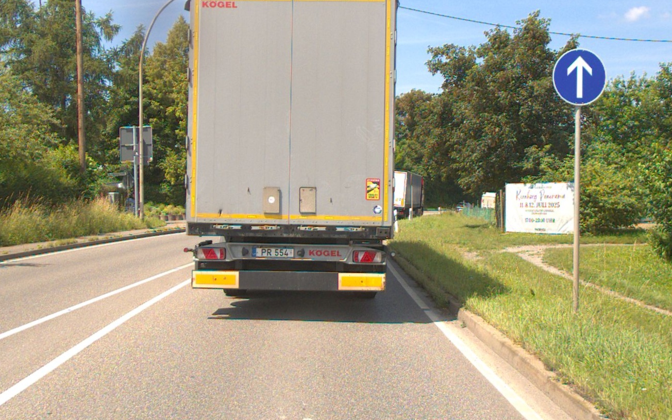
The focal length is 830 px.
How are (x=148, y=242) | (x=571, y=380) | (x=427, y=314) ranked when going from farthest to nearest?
1. (x=148, y=242)
2. (x=427, y=314)
3. (x=571, y=380)

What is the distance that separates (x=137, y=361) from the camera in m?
7.65

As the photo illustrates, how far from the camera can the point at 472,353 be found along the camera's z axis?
8.34 m

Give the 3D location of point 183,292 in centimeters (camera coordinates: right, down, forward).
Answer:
(-239, 124, 1302)

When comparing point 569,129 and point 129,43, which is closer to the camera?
point 569,129

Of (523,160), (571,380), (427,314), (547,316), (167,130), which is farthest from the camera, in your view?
(167,130)

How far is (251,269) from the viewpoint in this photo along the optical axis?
11.0m

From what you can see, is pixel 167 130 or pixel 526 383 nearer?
pixel 526 383

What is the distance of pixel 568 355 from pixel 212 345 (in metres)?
3.52

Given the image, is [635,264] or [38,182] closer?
[635,264]

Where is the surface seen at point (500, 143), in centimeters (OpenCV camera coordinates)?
(678, -261, 3446)

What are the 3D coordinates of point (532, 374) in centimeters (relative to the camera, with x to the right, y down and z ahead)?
(170, 136, 730)

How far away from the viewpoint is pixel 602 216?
28930mm

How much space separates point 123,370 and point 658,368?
14.3 ft

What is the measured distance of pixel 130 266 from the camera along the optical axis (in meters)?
17.5

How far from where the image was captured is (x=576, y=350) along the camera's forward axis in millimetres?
7114

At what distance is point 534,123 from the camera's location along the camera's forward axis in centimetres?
3460

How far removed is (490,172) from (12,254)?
22437mm

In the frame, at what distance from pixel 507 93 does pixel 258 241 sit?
23.4m

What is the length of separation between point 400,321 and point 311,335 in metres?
1.66

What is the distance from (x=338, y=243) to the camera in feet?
41.2

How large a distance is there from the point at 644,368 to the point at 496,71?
2982 cm

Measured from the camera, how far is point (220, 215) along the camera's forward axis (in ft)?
32.9
